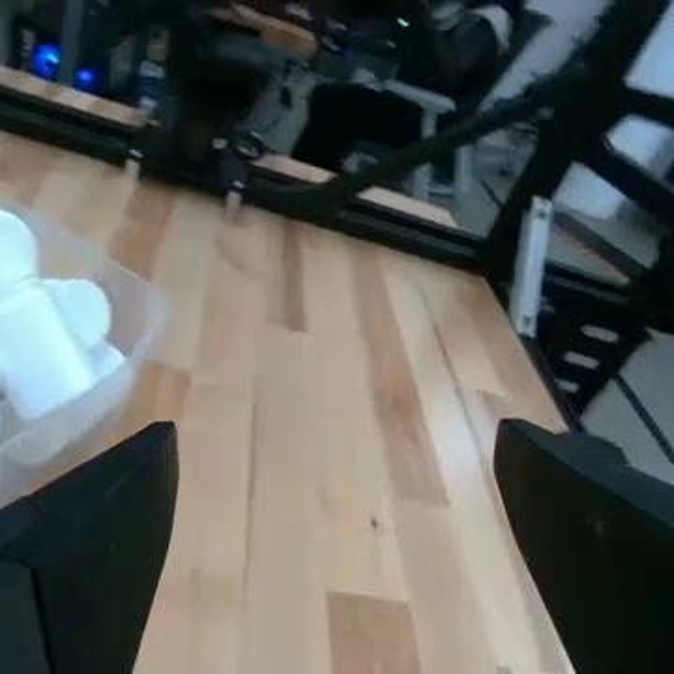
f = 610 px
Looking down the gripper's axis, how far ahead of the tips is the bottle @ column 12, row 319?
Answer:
approximately 14.9 centimeters
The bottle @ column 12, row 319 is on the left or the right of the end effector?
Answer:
left
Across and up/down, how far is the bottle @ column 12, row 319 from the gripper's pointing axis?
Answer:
left: 12.9 centimeters and down: 2.3 centimeters
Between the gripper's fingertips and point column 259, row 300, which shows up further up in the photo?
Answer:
point column 259, row 300
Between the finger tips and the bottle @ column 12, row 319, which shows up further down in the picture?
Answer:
the finger tips
